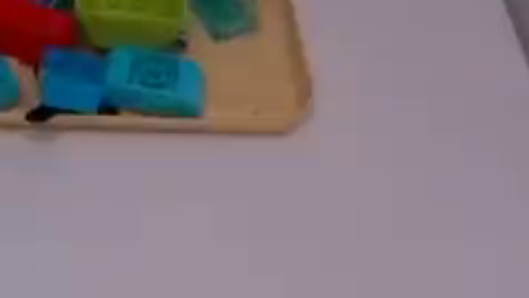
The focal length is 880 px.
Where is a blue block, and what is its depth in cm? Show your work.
Location: (152, 83)
Edges: (107, 75), (206, 90)
Size in the image = sqrt((206 - 107)^2 + (90 - 75)^2) = 100 px
True size ≈ 5.8 cm
Depth = focal length * true size / size in the image = 880 * 5.8 / 100 = 51.0 cm
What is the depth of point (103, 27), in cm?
50.5
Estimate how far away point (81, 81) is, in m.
0.487
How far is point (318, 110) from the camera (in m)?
0.546
